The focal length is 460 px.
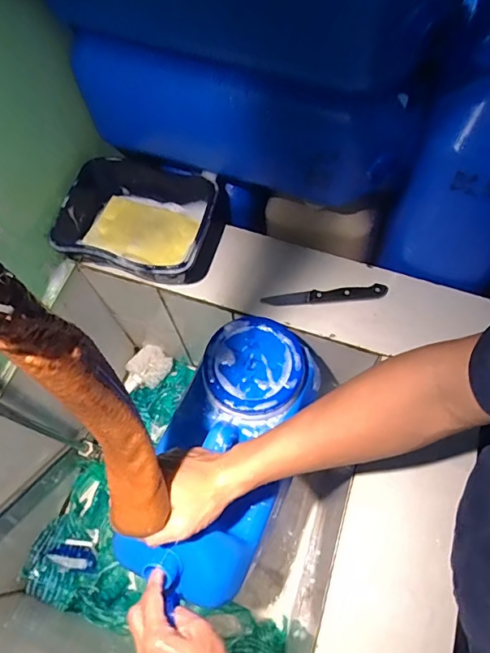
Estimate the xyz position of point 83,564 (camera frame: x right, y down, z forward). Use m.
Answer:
(-0.288, 0.427, 0.841)

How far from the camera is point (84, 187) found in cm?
71.5

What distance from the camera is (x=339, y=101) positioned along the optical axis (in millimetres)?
482

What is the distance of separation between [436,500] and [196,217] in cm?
49.8

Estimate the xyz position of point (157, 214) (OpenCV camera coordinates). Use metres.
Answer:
(-0.128, -0.166, 0.679)

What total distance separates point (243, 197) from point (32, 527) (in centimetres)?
69.9

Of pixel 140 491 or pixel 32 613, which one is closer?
pixel 140 491

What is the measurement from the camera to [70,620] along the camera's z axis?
31.55 inches

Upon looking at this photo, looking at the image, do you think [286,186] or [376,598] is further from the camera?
[286,186]

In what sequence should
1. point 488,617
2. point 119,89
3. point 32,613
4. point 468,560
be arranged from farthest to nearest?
point 32,613, point 119,89, point 468,560, point 488,617

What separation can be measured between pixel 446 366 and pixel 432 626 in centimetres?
32.4

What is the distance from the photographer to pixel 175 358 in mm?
1008

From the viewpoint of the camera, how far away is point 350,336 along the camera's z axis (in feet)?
2.111

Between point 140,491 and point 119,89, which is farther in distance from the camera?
point 119,89

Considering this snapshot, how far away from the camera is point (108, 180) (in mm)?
705

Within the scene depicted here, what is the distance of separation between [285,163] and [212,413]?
1.069 feet

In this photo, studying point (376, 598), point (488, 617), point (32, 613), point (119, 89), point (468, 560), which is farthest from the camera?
point (32, 613)

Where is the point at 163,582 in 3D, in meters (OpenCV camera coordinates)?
(-0.083, 0.262, 0.477)

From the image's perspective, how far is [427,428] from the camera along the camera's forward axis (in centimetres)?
38.6

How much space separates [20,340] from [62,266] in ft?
1.585

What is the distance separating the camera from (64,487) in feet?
3.026

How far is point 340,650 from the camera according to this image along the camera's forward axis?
49.3cm

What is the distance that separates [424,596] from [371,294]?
378 millimetres
